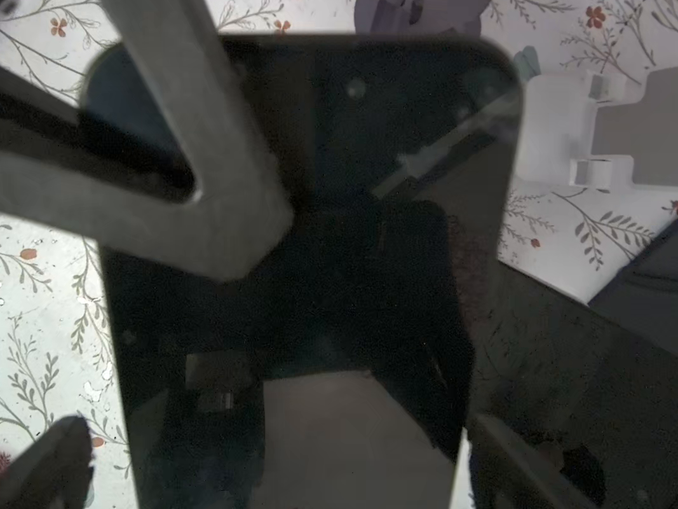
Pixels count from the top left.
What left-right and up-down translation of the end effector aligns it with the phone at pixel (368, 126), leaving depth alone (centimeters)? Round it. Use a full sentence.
To point right at the phone at pixel (368, 126), I need to shift 1 cm right and 7 cm up.
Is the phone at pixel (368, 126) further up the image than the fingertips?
Yes.
